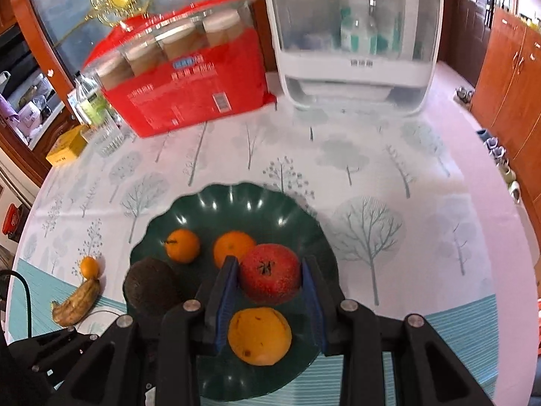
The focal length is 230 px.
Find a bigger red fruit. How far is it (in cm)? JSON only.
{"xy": [269, 269], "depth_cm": 10.8}
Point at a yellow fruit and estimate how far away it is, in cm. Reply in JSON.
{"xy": [182, 244], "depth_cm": 22.9}
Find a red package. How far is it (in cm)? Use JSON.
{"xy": [190, 65], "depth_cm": 28.4}
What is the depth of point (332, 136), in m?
0.324
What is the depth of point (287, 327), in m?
0.166
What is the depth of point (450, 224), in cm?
21.9
